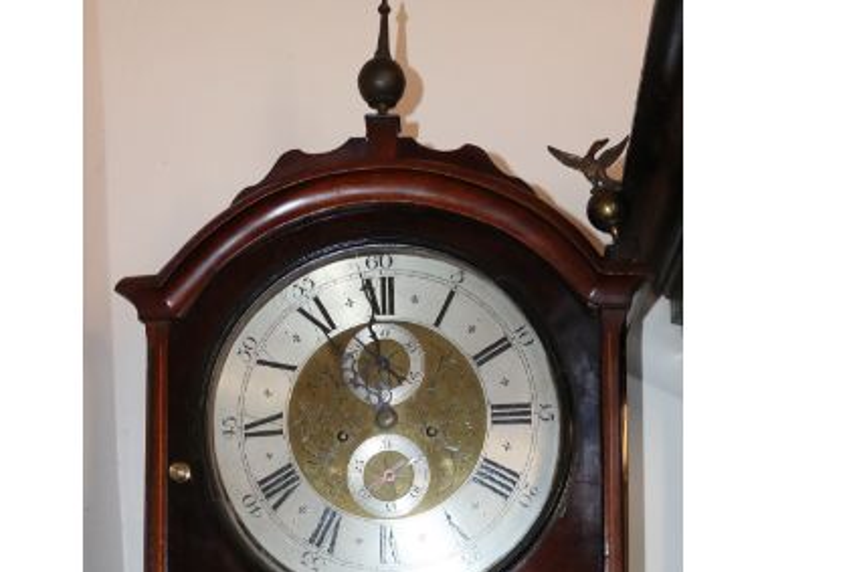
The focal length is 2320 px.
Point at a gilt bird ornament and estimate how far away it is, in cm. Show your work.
Pixel: (601, 184)
Edges: (589, 148), (611, 253)
Size in the image = sqrt((611 - 589)^2 + (253 - 148)^2) = 107 px
True size ≈ 9.8 cm
Depth = focal length * true size / size in the image = 2320 * 9.8 / 107 = 212.5 cm
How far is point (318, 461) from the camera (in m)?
2.057
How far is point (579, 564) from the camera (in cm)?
200.2
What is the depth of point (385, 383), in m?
2.052
